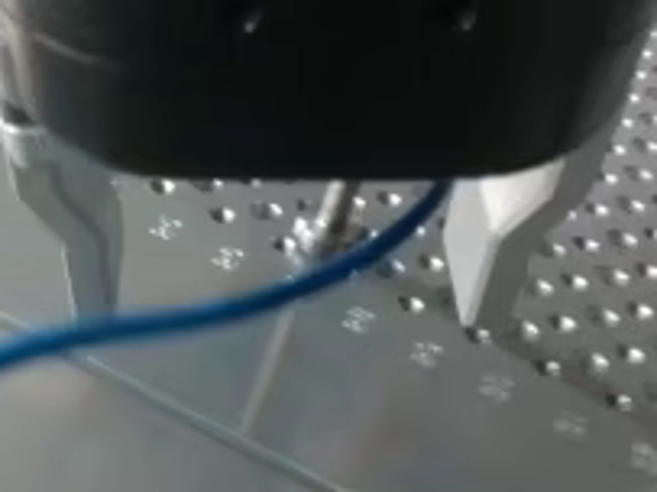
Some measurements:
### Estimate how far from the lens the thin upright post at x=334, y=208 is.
About 0.276 m from the camera.

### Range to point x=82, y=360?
It's roughly 0.232 m from the lens.

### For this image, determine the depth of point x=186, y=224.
0.276 m or so.

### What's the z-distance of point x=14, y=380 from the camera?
Estimated at 0.222 m.

